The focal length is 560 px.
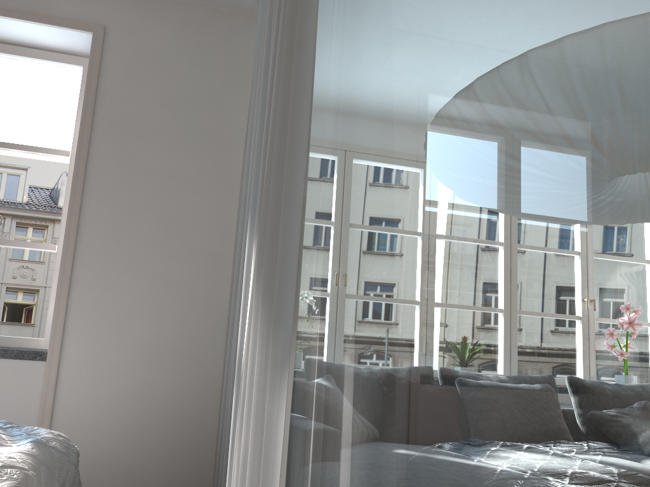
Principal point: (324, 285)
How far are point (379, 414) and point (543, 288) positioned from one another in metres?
0.41

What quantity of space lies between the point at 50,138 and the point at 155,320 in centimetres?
3020

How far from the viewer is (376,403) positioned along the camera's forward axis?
82cm

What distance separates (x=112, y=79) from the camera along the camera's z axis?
2955 mm

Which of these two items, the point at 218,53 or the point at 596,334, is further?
the point at 218,53

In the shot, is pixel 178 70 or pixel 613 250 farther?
pixel 178 70

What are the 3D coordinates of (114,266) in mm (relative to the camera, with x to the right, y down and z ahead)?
(-1055, -95, 2813)

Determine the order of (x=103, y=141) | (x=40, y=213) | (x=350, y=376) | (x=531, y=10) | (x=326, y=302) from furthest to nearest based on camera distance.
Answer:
(x=40, y=213)
(x=103, y=141)
(x=326, y=302)
(x=350, y=376)
(x=531, y=10)

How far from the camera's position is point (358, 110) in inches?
43.2

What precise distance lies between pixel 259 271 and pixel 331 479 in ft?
1.47

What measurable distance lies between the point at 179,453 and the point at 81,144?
5.37 ft

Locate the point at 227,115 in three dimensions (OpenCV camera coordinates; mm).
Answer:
(-533, -934, 3069)

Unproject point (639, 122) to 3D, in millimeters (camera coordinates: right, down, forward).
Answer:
(204, -106, 364)

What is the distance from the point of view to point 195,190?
297cm

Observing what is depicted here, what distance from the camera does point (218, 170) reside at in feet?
9.88

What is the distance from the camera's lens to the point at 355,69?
1.15 m

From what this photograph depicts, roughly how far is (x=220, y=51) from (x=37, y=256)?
61.5 m

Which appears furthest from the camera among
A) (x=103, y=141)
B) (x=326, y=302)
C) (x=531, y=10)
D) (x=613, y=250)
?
(x=103, y=141)

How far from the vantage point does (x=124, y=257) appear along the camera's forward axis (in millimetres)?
2831

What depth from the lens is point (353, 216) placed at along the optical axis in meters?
1.06

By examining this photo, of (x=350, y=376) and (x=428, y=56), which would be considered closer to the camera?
(x=428, y=56)

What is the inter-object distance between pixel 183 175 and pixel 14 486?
2016mm

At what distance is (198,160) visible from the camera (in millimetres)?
2995
